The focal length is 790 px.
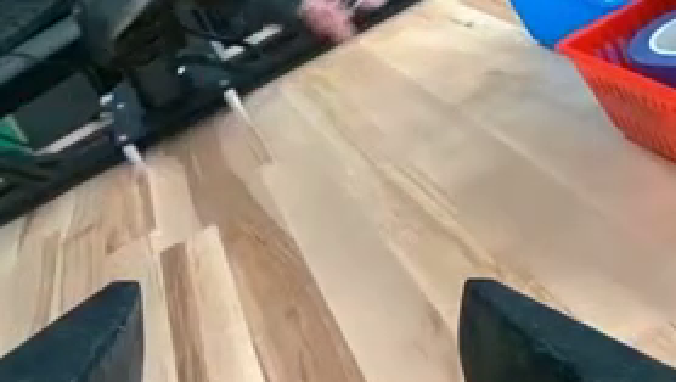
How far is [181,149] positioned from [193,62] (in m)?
0.111

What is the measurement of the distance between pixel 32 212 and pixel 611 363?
712 millimetres

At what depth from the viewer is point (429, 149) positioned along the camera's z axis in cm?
50.7

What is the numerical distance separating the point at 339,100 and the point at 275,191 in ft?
0.402

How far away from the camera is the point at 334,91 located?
25.90 inches

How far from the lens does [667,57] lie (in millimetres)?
373

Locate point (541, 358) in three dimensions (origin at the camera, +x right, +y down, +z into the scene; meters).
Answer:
(0.021, 0.018, 0.086)

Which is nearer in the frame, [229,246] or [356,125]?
[229,246]

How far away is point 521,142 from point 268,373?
200mm

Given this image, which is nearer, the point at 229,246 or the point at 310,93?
the point at 229,246

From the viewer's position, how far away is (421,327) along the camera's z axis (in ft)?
1.208

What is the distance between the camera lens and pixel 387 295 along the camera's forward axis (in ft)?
1.302

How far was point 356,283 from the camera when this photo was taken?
0.418 m

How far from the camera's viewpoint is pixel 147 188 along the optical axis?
0.651 meters

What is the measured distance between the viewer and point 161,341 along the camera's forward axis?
0.445 metres

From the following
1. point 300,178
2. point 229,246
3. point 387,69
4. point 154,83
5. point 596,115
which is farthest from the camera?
point 154,83

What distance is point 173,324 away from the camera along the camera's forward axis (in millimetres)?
455

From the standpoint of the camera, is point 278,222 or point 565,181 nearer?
point 565,181

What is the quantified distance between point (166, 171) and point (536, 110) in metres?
0.319

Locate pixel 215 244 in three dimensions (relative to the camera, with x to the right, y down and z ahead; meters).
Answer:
(-0.083, 0.035, 0.518)

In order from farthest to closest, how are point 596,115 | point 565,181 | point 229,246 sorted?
point 229,246, point 596,115, point 565,181

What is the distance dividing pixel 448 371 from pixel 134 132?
47.6 centimetres

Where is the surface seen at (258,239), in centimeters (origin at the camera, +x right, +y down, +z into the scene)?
(-5.2, 3.1, 49.7)
